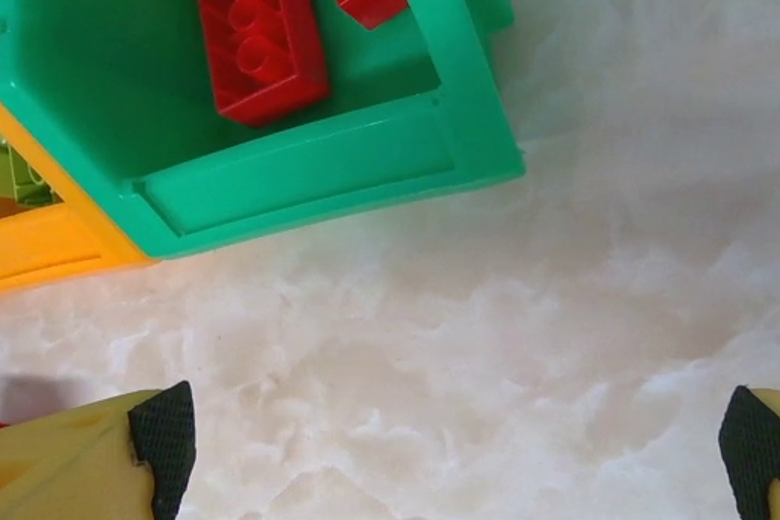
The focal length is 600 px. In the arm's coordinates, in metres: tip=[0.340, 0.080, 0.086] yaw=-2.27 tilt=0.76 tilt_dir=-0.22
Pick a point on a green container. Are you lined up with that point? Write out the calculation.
Green container: pixel (316, 176)
Going straight down, the gripper lands at: (566, 377)
Gap right in the image: about -0.055 m
Gap up in the image: about 0.053 m
Image right, in the arm's axes = (cos(yaw), sin(yaw)) = (cos(-2.27), sin(-2.27)) = (-0.644, -0.765)
Image up, in the arm's axes = (-sin(yaw), cos(yaw)) = (0.765, -0.644)
Move = gap right * image right + gap up * image up = -0.055 * (-0.644, -0.765) + 0.053 * (0.765, -0.644) = (0.076, 0.008) m
New position = tip + move = (0.340, 0.080) + (0.076, 0.008) = (0.416, 0.088) m
Distance to move = sqrt(0.076^2 + 0.008^2) = 0.076 m
Lined up (within 0.02 m)? 0.076 >= 0.02, so no
